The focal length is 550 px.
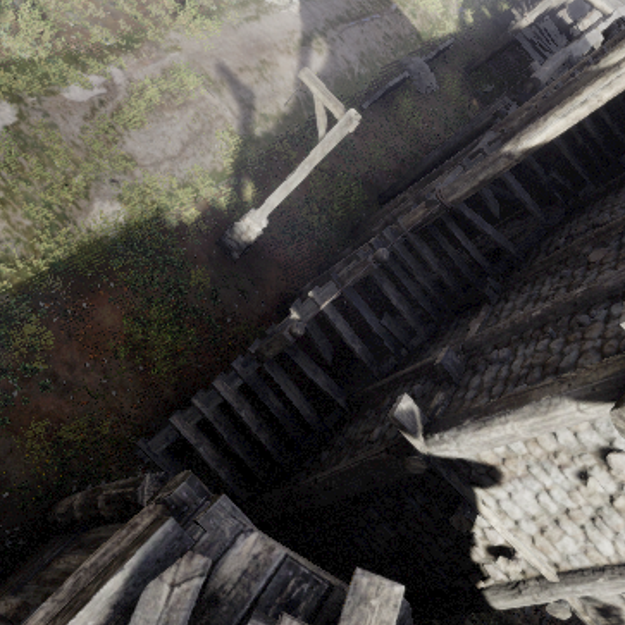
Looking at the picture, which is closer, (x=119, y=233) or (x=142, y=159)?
(x=119, y=233)

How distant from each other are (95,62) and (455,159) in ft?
32.3

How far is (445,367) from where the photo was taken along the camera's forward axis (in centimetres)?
875

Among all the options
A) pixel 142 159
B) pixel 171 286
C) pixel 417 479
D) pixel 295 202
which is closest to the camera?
pixel 417 479

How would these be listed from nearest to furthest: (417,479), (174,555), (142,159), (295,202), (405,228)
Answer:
1. (174,555)
2. (417,479)
3. (405,228)
4. (142,159)
5. (295,202)

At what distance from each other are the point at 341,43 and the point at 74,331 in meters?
17.1

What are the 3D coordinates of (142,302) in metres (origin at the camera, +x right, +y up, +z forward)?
(-3.94, 0.21, 12.20)

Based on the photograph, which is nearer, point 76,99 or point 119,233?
point 119,233

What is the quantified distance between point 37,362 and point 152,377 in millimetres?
2443

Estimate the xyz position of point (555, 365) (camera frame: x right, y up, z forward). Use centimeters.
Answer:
(300, -72, 748)

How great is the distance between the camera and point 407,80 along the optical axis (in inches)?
969

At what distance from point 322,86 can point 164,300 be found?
222 inches

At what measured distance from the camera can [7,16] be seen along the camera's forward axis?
13.6 meters

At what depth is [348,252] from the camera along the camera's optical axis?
1569 cm

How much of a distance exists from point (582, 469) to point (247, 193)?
11.6 m

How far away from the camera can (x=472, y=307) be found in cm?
1175

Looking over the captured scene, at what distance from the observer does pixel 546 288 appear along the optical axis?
1007 cm

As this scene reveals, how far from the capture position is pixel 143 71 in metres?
15.5

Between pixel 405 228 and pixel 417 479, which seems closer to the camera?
pixel 417 479

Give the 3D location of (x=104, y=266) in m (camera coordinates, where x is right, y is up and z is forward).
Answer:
(-4.76, 1.03, 12.03)

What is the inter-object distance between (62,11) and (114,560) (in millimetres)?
15832

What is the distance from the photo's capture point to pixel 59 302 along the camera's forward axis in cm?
1090

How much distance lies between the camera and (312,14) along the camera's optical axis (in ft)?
73.6
